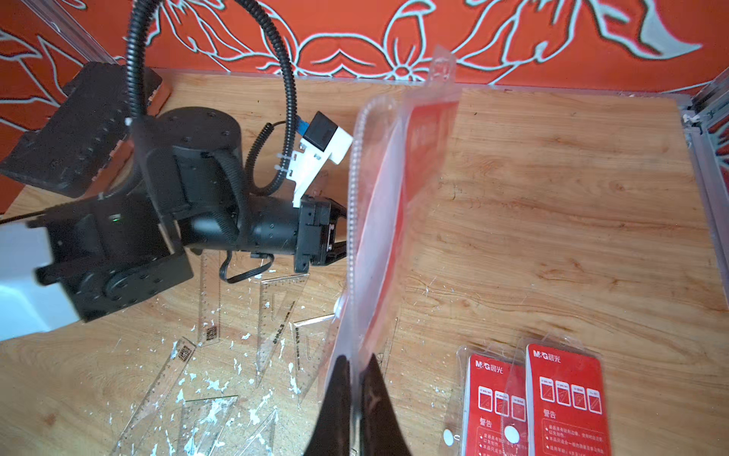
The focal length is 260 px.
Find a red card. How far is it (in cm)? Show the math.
Pixel: (565, 393)
Opposite edges: (527, 401), (604, 398)
Apparent span = √((604 - 527)² + (401 - 398)²) = 77 px
True span ≈ 8.1 cm
Depth = focal length × true span / apparent span = 260 × 8.1 / 77 = 27.4 cm
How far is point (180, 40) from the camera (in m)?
0.54
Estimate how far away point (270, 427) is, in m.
0.30
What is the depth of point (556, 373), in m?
0.26
